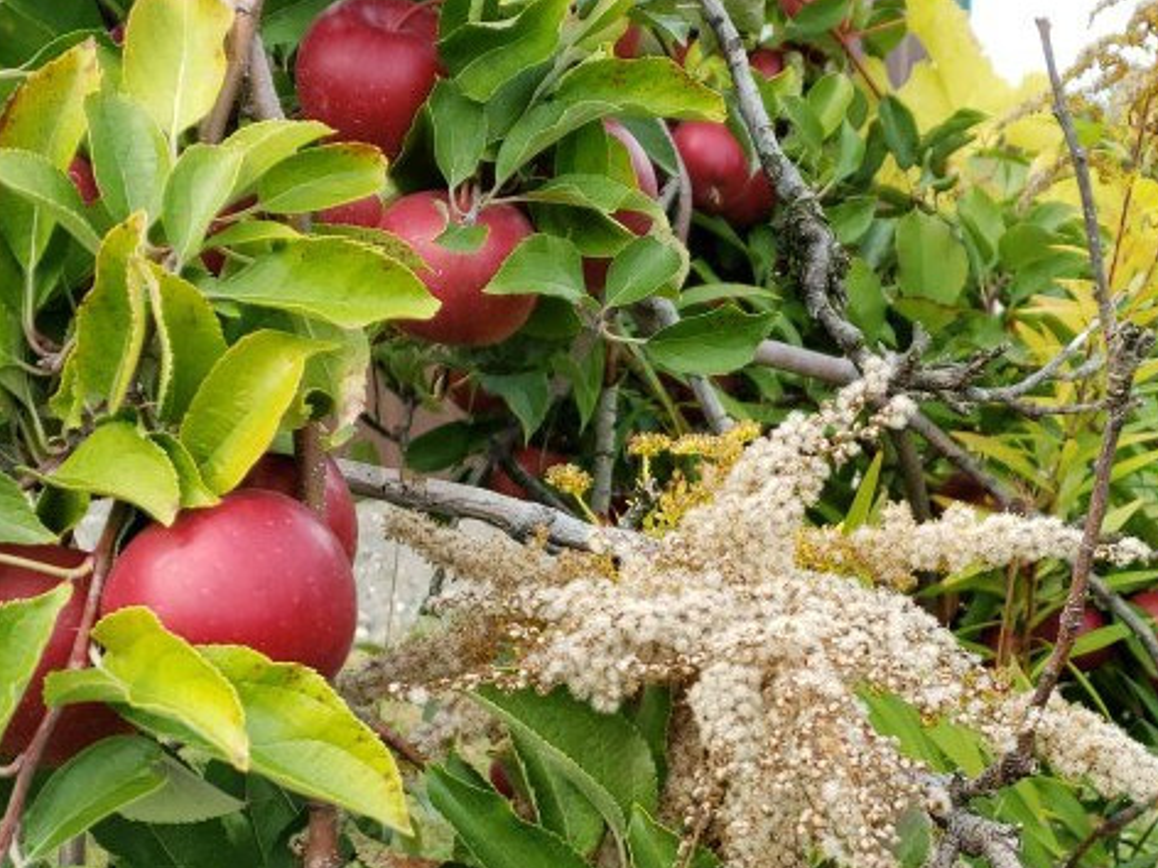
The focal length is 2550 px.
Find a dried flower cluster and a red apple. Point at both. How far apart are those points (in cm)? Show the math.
Dried flower cluster: pixel (774, 653), depth ~ 82.6 cm
Red apple: pixel (244, 579), depth ~ 76.1 cm
Offset across the image ~ 16.5 cm
Depth offset = 82.6 - 76.1 = 6.5 cm
Straight-line distance = sqrt(offset across the image**2 + depth offset**2) = sqrt(16.5**2 + 6.5**2) = 17.7 cm
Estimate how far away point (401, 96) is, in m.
1.00
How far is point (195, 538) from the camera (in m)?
0.77
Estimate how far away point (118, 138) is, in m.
0.80
